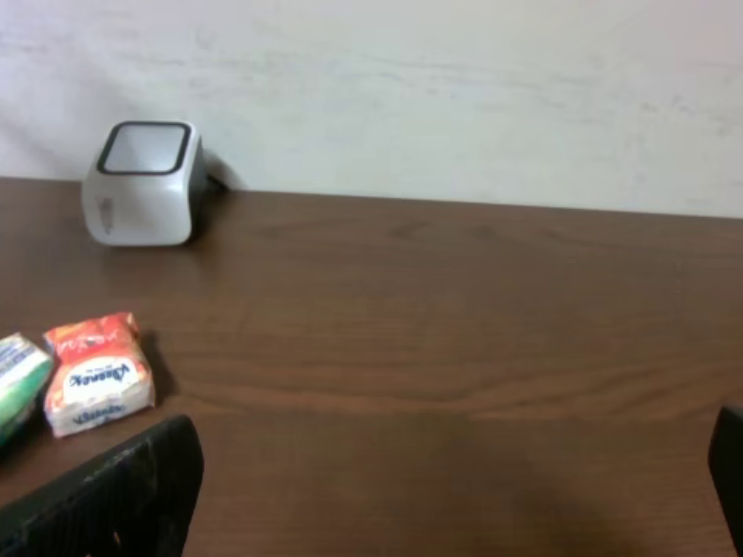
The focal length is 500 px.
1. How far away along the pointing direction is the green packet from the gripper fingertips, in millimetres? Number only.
140
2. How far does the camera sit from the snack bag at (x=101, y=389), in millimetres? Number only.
279
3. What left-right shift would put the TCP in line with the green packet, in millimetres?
231 left
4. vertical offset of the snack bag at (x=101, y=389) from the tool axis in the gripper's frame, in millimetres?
102 down
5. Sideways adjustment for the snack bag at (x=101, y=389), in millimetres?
194 left
